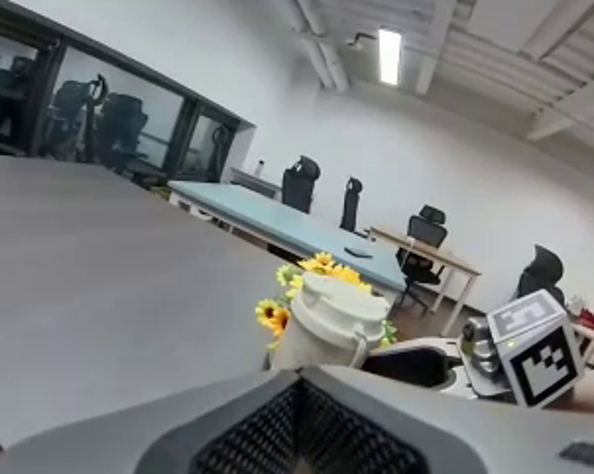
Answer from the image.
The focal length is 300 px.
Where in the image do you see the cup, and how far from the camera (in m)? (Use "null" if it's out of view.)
[331, 317], 0.24 m
